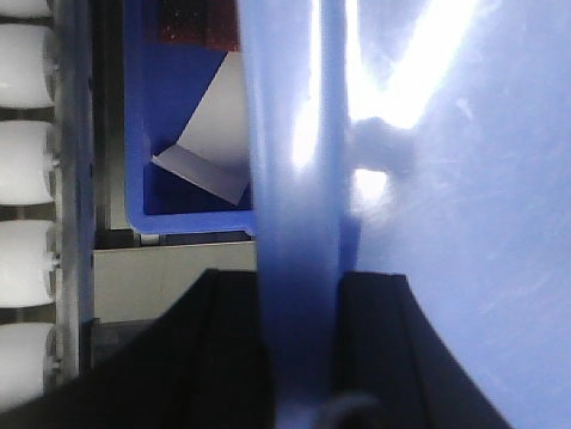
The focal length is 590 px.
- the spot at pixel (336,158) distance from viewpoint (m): 0.10
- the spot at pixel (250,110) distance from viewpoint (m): 0.09
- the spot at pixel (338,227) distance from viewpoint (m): 0.11
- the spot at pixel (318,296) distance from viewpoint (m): 0.10
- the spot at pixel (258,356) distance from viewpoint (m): 0.09
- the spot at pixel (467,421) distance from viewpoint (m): 0.07
